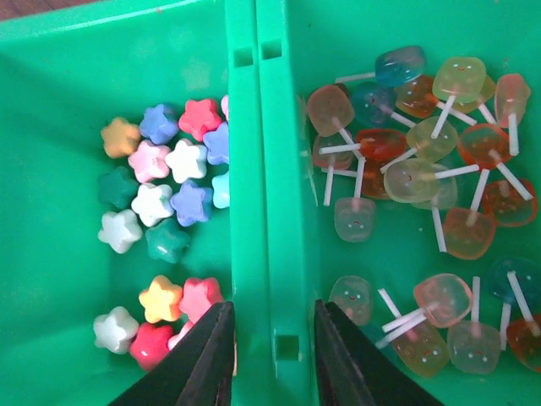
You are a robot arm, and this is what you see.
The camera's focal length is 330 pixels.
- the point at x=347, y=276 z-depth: 15.3 centimeters
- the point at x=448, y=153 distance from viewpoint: 14.6 centimeters
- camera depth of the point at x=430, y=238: 14.8 centimeters
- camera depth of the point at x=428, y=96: 14.9 centimeters
